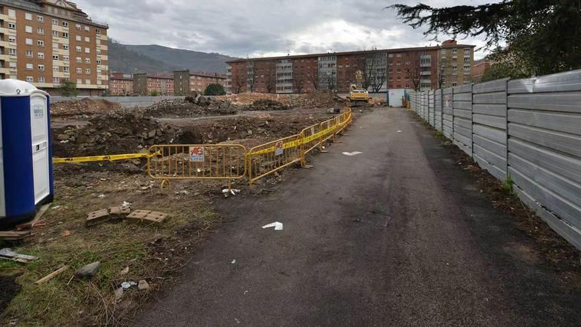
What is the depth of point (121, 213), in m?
6.15
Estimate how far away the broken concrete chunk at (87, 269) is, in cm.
416.8
